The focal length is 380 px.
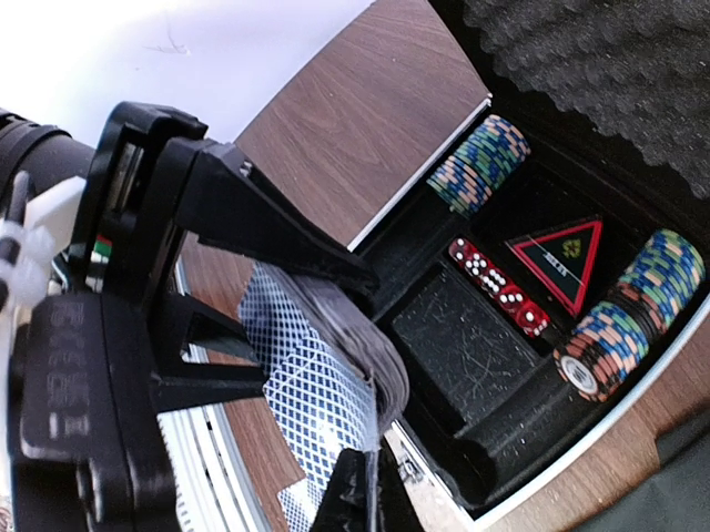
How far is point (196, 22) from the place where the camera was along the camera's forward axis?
421 millimetres

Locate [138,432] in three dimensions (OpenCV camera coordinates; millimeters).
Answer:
(-30, 23, 41)

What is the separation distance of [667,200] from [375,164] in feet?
0.805

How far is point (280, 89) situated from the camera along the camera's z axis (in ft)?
1.631

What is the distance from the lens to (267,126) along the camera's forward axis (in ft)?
1.551

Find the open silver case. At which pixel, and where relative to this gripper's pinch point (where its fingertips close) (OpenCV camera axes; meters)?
[472,367], offset (0.069, 0.011, 0.134)

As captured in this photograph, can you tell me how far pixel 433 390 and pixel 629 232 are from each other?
0.161 meters

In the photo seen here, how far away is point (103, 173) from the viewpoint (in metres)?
0.081

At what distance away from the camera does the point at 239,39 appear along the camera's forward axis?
46.1cm

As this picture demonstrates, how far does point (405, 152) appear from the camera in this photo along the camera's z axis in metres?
0.324

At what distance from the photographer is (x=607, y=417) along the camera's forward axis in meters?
0.151

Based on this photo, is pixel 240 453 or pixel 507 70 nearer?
pixel 507 70

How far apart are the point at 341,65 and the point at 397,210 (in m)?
0.271

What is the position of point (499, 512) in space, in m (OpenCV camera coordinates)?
(0.075, 0.134, 0.162)

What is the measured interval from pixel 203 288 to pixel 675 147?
0.462 meters

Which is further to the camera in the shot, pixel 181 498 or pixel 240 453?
pixel 181 498

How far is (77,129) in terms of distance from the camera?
441 mm

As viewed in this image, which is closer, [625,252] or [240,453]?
[625,252]
